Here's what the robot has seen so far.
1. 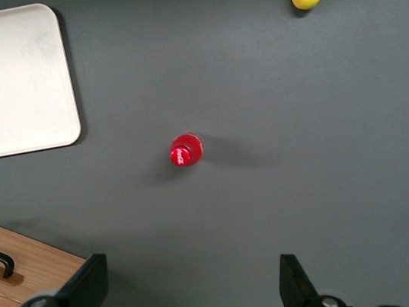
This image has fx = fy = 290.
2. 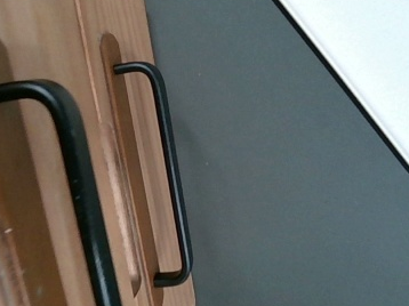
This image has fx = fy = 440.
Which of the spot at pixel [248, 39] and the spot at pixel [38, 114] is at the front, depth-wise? The spot at pixel [38, 114]
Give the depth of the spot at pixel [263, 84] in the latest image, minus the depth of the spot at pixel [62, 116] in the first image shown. -17.2 centimeters
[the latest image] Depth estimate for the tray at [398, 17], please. 39.1 centimeters
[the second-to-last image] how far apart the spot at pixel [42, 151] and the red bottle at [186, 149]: 34.2 centimeters
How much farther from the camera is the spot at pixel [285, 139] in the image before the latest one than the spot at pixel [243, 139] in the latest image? 14.5 centimeters
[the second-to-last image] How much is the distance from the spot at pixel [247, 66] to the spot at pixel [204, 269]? 42.0 centimeters
